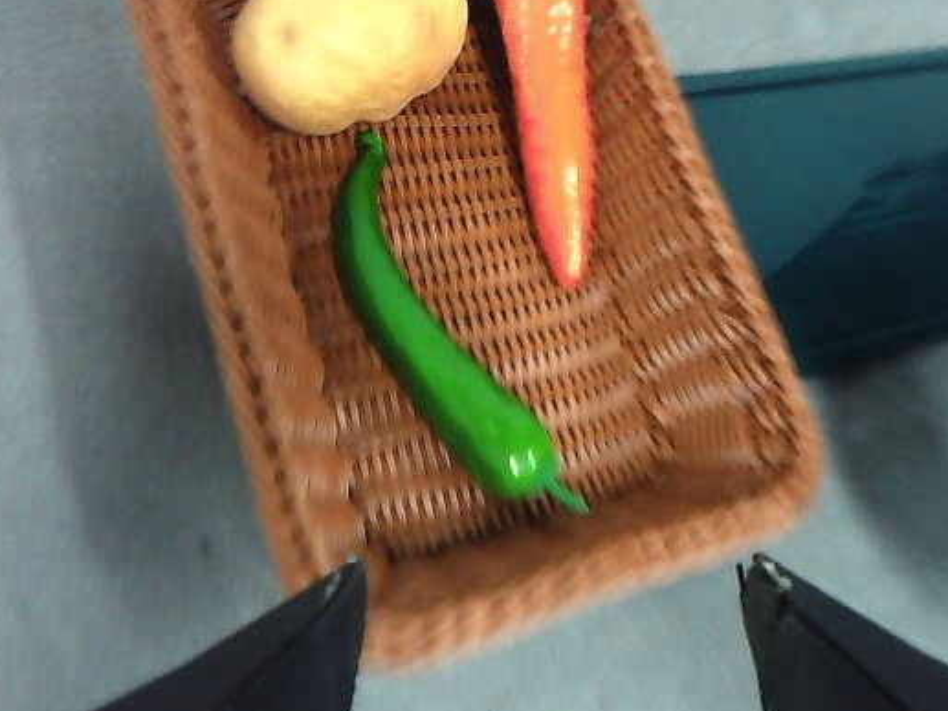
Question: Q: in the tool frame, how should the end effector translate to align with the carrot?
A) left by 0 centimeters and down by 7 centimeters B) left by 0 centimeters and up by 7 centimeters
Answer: B

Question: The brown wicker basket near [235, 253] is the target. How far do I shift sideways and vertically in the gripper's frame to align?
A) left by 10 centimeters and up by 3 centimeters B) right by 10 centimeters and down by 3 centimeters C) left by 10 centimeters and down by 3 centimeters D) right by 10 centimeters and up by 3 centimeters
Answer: A

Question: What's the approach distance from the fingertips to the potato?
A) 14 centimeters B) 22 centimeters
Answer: B

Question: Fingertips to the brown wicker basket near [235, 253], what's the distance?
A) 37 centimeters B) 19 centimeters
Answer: B

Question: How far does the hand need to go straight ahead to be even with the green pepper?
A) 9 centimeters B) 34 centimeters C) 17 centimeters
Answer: C

